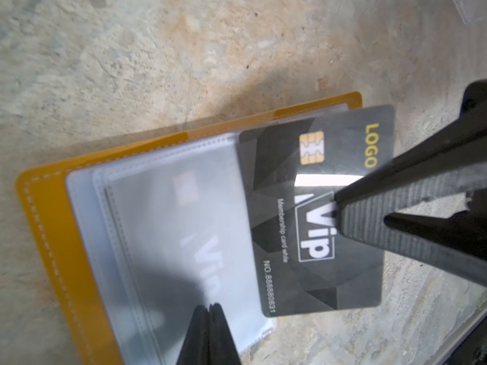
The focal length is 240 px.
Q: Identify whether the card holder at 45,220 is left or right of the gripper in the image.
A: left
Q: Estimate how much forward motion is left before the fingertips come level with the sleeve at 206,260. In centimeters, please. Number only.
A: 1.1
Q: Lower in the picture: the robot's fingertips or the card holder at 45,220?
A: the robot's fingertips
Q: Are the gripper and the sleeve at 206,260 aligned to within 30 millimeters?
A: yes
